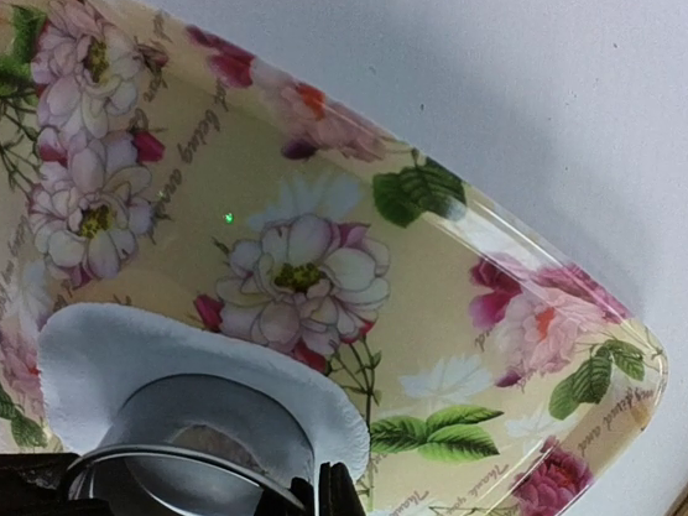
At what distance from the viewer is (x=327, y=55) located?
0.085 meters

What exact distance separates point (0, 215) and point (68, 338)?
3.9 centimetres

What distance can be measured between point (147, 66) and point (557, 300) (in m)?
0.111

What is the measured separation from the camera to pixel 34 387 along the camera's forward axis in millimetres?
102

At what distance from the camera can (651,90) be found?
0.287 ft

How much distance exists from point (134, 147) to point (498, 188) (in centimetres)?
8.4

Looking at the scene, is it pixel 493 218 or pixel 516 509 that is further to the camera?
pixel 516 509

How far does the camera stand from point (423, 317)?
0.327ft

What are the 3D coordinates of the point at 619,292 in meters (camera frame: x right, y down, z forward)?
(0.078, 0.009, 0.103)

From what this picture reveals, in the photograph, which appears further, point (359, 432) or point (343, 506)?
point (359, 432)

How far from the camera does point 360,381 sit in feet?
0.341

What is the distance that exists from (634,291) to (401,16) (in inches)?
3.77

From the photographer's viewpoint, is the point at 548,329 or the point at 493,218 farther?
the point at 548,329

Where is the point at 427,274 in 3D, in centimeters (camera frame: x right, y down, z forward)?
(1.9, 0.4, 9.7)

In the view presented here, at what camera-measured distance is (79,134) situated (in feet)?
0.276

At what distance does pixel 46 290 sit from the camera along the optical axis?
0.094m

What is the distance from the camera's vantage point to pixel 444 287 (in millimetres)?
98
